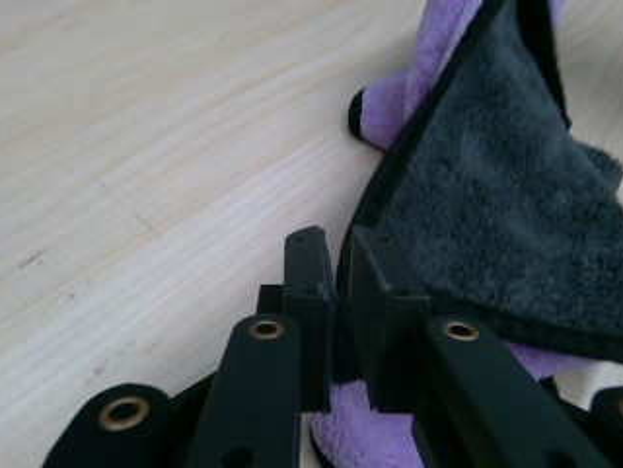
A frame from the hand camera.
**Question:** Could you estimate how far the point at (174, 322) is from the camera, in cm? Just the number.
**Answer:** 16.4

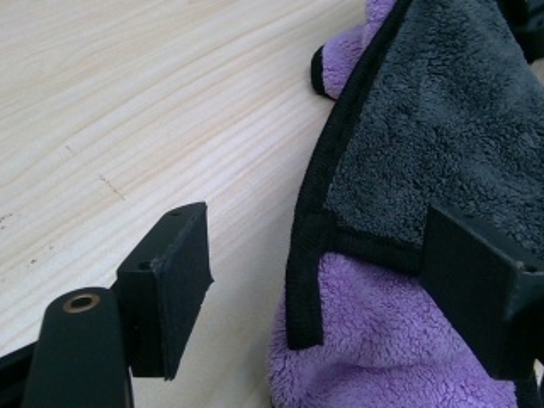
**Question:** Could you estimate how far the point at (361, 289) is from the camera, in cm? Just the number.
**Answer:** 12.1

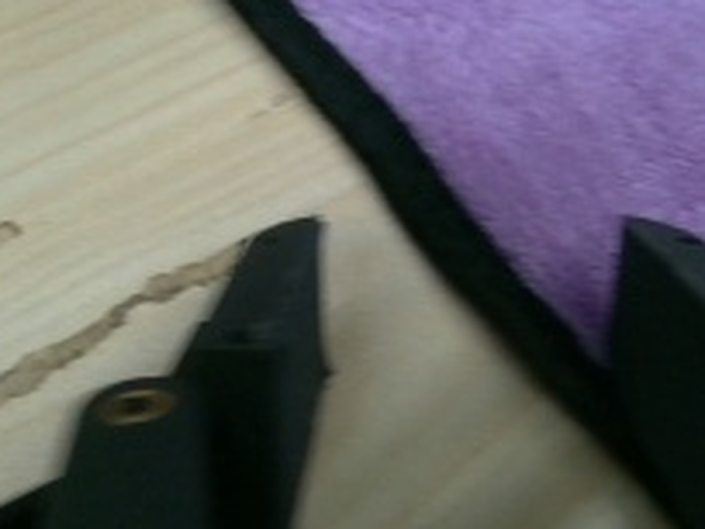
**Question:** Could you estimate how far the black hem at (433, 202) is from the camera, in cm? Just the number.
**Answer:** 12.2

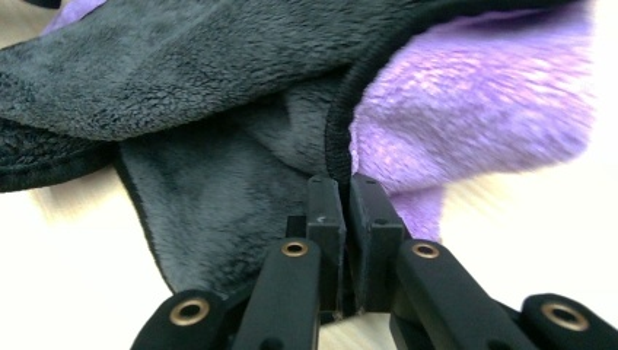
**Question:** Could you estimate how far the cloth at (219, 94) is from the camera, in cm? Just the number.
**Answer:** 9.7

